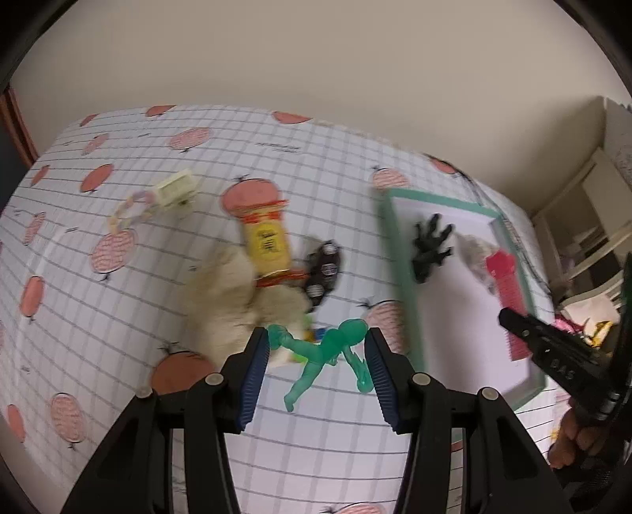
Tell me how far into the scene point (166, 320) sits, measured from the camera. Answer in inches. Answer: 8.1 inches.
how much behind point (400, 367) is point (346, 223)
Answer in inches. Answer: 7.8 inches.
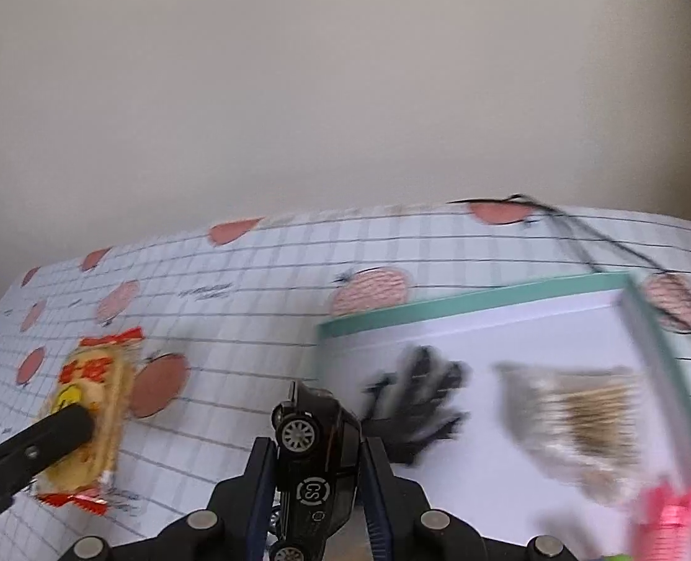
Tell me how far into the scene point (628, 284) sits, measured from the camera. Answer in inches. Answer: 8.5 inches.
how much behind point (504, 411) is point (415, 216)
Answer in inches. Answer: 5.9 inches.
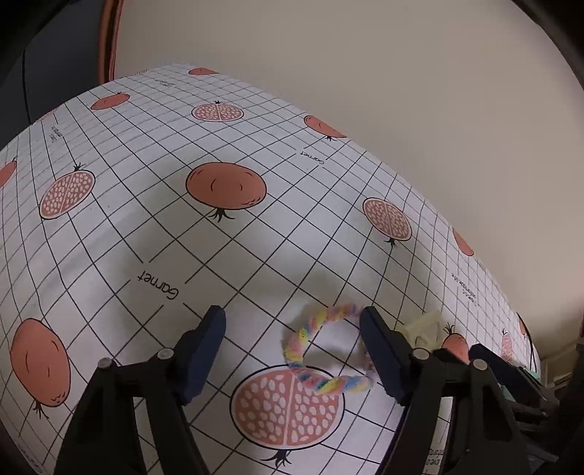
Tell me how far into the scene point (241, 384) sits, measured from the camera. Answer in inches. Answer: 4.2 inches.
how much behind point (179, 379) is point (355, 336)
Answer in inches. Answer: 3.2 inches.
